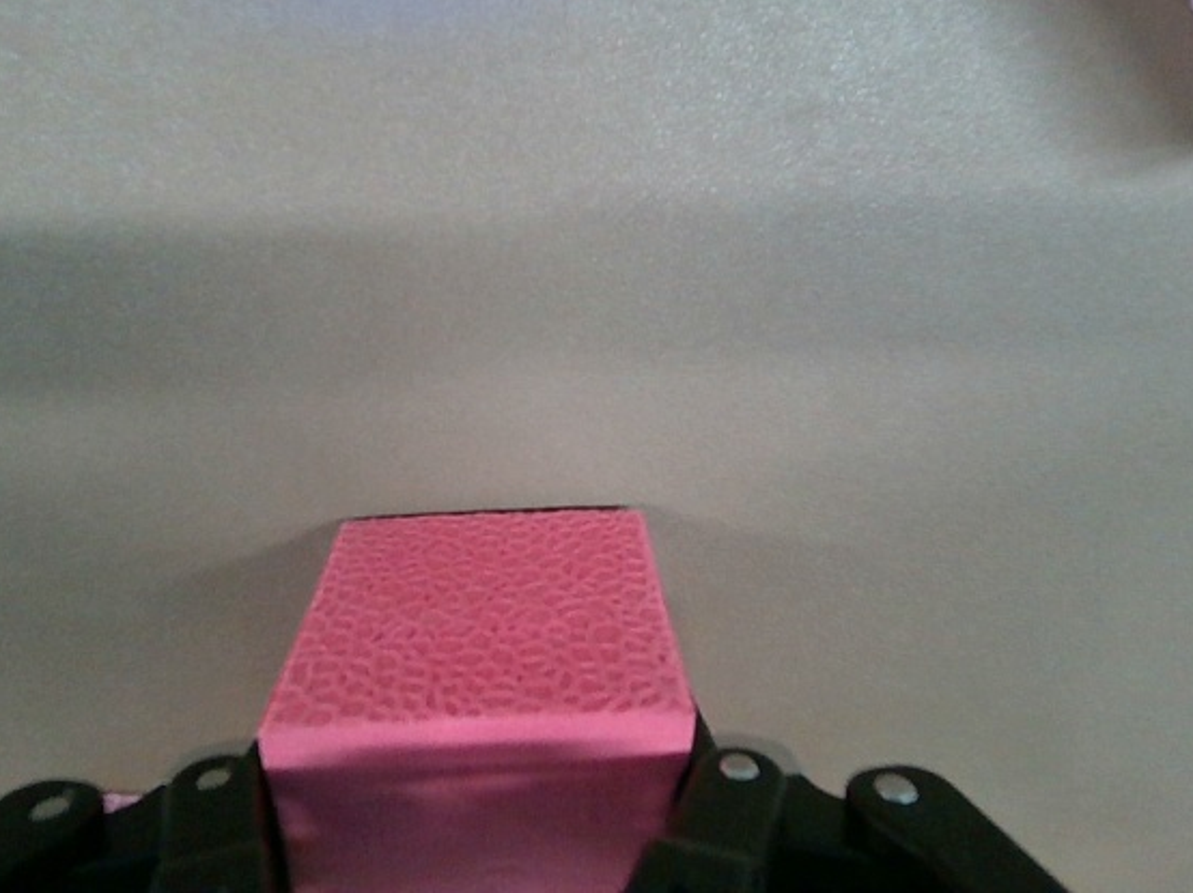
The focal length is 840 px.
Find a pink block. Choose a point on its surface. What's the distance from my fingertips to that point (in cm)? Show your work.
Where the fingertips would meet: at (495, 683), depth: about 16.4 cm
Pink block: at (474, 730), depth: about 10.9 cm
Forward = object depth - fingertip depth = 10.9 - 16.4 = -5.5 cm
Right of the fingertips: about 0.1 cm
Down from the fingertips: about -1.4 cm
Distance = sqrt(forward^2 + right^2 + down^2) = sqrt((-5.5)^2 + 0.1^2 + (-1.4)^2) = 5.7 cm
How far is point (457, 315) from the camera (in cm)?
15.9
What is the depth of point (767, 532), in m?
0.177
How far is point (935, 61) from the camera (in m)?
0.155
